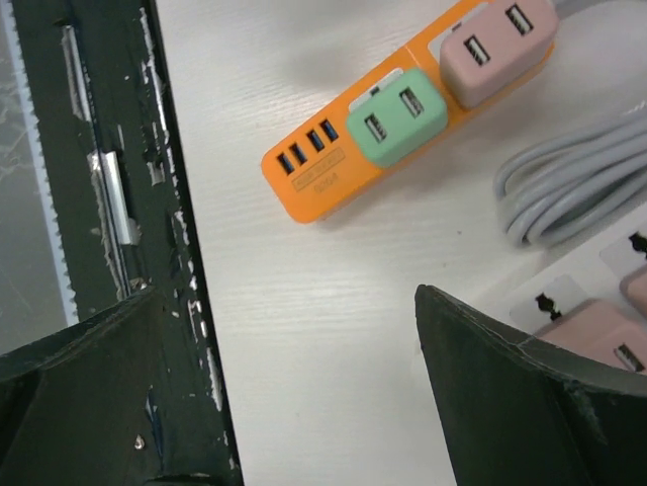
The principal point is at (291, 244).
**Question:** Suppose the camera sits at the origin with axes x right, y down, z forward. Where, in inches, is the orange socket strip?
**Answer:** (0.7, -1.4, 9.7)

**Question:** Estimate where the green two-port plug is relative to the camera in 3D, returning x, y, z in inches with axes x right, y down, z forward.
**Answer:** (1.9, -2.1, 7.3)

